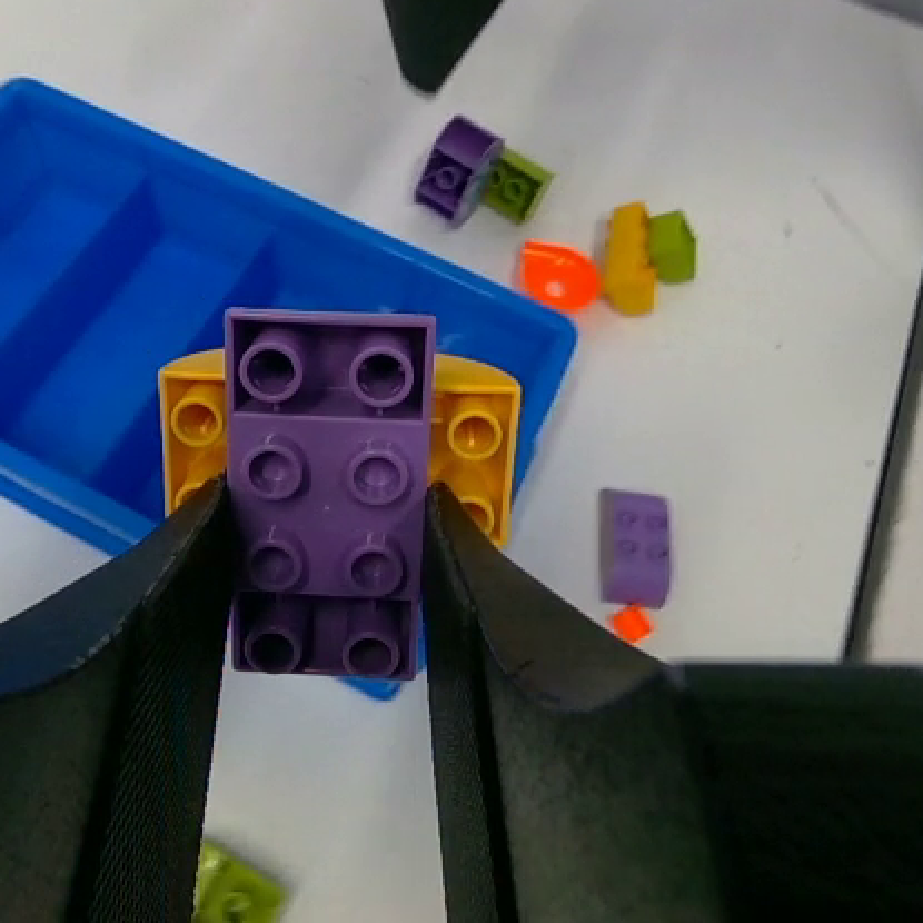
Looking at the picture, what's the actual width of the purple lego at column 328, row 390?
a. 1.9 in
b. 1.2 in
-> b
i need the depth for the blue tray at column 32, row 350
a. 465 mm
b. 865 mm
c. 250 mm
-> a
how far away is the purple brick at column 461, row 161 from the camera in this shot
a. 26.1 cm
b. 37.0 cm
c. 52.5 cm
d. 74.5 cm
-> c
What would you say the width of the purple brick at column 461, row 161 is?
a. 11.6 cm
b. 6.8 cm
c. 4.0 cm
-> c
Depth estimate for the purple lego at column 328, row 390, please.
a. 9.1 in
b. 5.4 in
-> b
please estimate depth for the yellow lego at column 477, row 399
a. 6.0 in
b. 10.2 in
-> a
